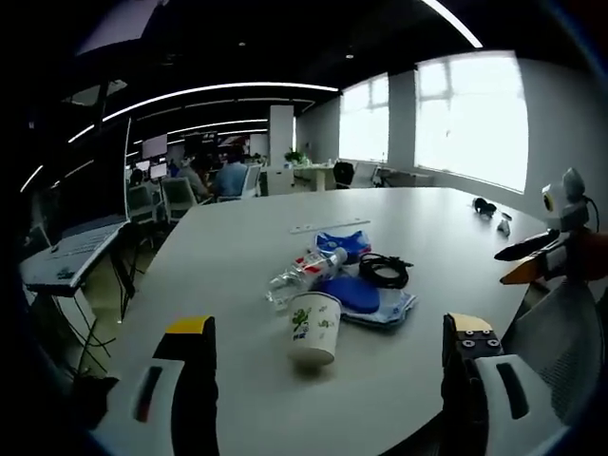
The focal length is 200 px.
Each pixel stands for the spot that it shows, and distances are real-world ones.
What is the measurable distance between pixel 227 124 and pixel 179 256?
6376 mm

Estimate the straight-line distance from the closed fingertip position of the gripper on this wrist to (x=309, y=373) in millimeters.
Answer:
146

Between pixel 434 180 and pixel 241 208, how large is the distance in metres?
2.614

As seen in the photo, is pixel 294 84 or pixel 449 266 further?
pixel 294 84

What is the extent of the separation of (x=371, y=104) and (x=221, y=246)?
157.44 inches

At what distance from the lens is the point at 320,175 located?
4.230 m

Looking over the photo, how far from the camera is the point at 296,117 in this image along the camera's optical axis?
6253mm

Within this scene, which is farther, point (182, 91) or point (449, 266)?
point (182, 91)

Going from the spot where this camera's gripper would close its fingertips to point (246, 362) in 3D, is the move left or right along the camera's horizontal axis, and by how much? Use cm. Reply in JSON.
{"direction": "left", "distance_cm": 9.8}

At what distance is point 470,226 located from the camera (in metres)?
0.699

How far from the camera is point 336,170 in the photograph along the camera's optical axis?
8.986ft

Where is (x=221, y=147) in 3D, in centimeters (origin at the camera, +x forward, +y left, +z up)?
(513.8, 305.9, 260.9)

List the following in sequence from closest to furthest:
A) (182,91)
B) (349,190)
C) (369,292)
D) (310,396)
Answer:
(310,396) → (369,292) → (349,190) → (182,91)

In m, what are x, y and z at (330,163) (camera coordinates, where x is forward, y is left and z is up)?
(3.774, -0.145, 1.369)

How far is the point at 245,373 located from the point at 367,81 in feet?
14.766

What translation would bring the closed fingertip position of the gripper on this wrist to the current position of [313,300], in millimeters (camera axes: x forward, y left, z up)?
(121, 10, -34)

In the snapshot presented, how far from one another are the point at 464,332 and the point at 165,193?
261.4 centimetres

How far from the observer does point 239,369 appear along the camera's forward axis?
0.199 meters

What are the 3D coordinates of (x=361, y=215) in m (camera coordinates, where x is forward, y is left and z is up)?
(0.797, -0.156, 0.075)

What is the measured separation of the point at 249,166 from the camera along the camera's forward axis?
6.651 ft

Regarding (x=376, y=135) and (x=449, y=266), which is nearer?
(x=449, y=266)

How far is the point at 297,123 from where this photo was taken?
631.5 cm

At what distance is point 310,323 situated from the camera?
0.216 meters

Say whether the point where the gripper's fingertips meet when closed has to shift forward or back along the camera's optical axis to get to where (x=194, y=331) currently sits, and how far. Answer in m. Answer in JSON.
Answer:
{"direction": "back", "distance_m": 0.048}

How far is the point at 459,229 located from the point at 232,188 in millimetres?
2111

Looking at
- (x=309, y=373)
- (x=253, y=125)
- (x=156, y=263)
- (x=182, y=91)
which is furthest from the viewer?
(x=253, y=125)

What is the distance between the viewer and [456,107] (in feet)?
6.032
